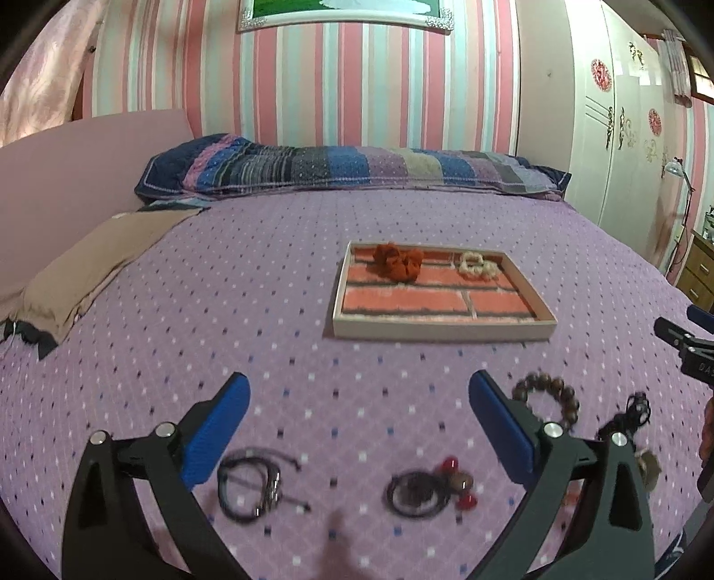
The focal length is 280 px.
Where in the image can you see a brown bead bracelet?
(546, 396)

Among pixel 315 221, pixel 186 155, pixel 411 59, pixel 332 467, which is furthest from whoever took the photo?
pixel 411 59

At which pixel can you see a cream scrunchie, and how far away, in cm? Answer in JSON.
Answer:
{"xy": [477, 265], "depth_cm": 51.0}

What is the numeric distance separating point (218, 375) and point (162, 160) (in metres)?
1.290

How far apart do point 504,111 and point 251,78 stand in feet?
5.574

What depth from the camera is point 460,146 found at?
61.73 inches

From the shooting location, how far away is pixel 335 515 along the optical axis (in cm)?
17.1

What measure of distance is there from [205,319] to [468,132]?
187.3 cm

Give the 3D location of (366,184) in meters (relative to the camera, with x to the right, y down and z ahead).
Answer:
(0.039, -0.443, 1.059)

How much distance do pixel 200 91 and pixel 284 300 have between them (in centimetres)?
180.9

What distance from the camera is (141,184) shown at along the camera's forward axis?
91.5 cm

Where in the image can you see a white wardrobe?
(625, 134)

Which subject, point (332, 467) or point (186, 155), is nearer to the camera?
point (332, 467)

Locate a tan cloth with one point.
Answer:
[89,268]

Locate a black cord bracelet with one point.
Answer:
(251, 483)

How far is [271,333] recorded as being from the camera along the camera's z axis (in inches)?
14.25

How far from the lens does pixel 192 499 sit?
1.61 inches

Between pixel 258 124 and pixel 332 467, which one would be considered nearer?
pixel 332 467

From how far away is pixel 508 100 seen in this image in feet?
4.433

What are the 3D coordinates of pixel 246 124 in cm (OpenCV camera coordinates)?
(-70.9, -107.5, 141.7)

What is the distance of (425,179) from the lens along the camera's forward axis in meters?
1.079

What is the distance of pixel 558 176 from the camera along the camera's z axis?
1137mm

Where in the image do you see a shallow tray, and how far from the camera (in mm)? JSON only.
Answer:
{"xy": [441, 330], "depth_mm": 340}
